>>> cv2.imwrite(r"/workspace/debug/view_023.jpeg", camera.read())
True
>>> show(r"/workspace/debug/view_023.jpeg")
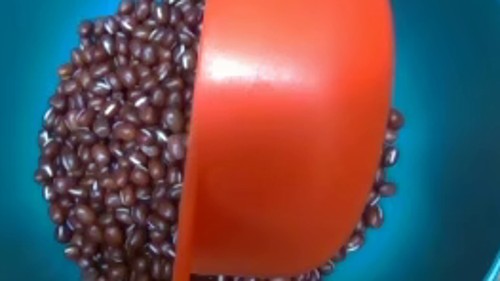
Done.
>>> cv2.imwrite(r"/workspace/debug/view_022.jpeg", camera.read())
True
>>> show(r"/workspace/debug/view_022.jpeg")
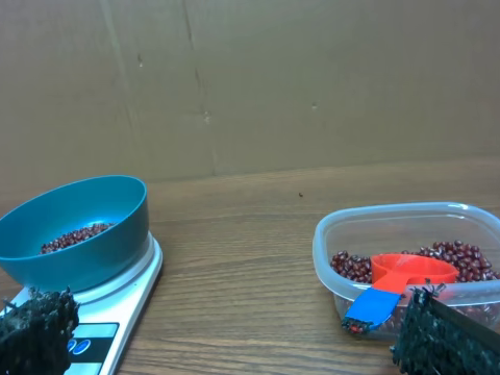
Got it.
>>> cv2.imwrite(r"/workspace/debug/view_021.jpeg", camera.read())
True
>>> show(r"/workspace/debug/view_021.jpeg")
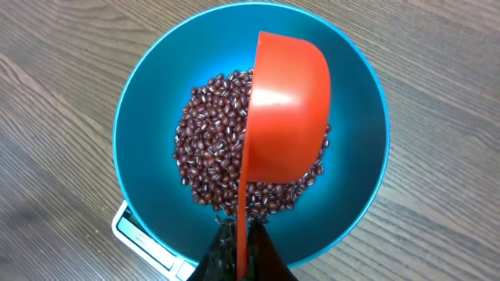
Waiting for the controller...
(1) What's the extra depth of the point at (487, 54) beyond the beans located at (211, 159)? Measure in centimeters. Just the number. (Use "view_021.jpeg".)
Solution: 4.7
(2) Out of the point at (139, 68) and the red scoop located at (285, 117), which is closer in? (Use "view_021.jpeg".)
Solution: red scoop located at (285, 117)
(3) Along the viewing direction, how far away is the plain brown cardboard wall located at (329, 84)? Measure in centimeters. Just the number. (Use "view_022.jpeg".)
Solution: 55.6
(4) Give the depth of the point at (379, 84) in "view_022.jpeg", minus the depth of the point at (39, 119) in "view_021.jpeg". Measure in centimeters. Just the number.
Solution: 25.9
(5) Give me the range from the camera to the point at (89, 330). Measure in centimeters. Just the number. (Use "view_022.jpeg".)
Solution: 31.2
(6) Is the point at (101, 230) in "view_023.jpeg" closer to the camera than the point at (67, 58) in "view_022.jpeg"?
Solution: yes
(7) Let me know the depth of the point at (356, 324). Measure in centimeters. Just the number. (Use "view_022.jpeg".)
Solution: 19.6
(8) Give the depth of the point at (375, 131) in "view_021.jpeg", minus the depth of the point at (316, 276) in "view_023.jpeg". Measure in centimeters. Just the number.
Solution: -5.9
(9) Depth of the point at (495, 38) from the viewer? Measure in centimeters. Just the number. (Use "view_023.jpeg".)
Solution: 16.8
